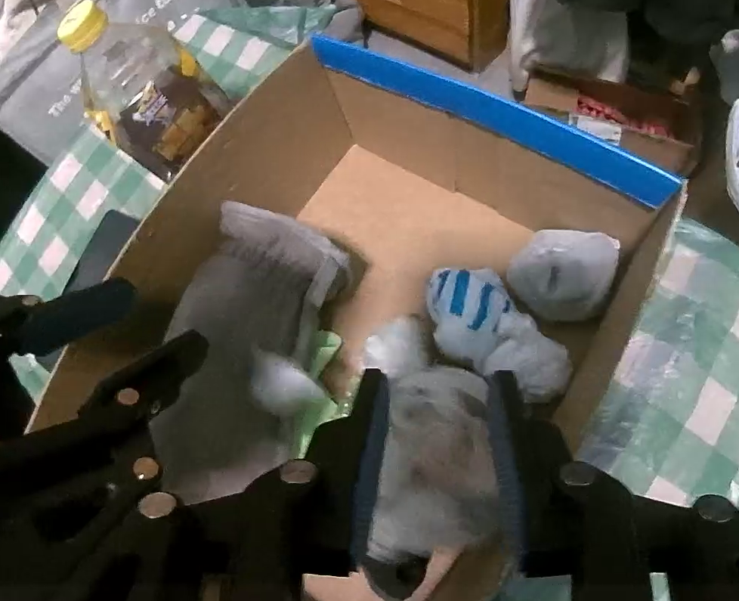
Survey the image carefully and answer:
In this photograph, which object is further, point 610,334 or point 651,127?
point 651,127

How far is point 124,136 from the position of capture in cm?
24.9

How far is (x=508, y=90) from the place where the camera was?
2.483 feet

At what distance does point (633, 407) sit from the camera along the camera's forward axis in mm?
233

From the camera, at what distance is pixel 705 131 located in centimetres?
49.3

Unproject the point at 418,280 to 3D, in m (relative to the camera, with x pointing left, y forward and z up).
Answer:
(-0.031, 0.297, 0.013)

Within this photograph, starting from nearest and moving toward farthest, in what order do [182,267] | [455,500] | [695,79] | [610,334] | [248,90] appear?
[455,500]
[610,334]
[182,267]
[248,90]
[695,79]

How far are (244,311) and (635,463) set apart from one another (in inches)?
9.12

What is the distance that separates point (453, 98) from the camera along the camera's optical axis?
21.4 cm

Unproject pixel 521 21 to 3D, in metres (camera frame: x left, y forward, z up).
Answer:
(-0.197, 0.532, 0.383)

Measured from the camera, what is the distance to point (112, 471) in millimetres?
104

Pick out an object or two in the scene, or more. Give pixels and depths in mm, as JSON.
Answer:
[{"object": "blue striped sock", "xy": [466, 305], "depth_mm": 231}, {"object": "long grey sock", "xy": [244, 310], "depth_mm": 235}, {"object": "grey rolled sock", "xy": [558, 273], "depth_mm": 230}, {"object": "box", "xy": [276, 120], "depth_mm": 264}]

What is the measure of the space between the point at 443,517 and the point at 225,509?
109mm

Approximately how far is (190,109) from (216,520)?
266 millimetres

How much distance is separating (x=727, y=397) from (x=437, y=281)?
19.8cm

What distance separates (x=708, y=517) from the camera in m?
0.06

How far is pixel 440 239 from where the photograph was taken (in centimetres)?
30.2

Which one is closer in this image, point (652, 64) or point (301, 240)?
point (301, 240)
